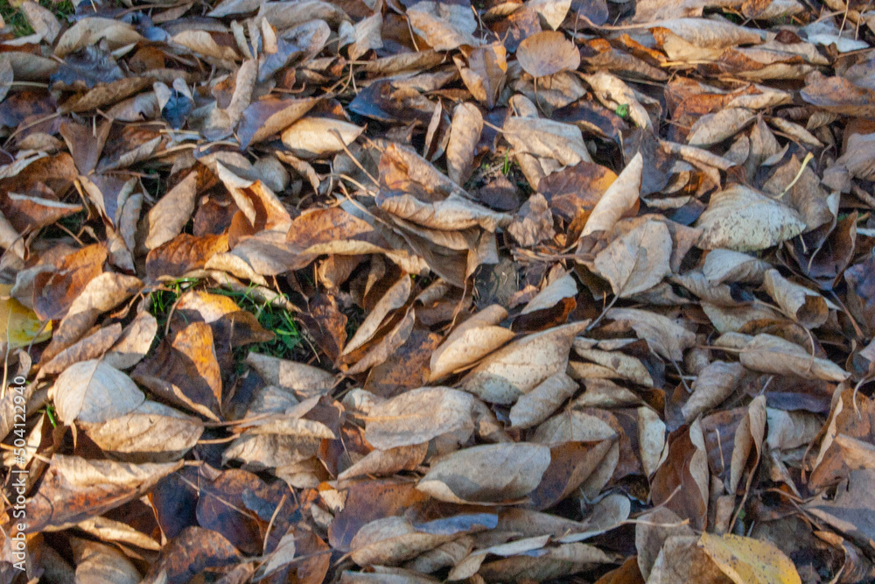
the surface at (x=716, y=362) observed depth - 46 cm.
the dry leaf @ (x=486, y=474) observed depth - 42 cm.
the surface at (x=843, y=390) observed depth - 44 cm.
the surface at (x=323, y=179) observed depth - 54 cm.
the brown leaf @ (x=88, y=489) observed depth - 43 cm.
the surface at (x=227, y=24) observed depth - 63 cm.
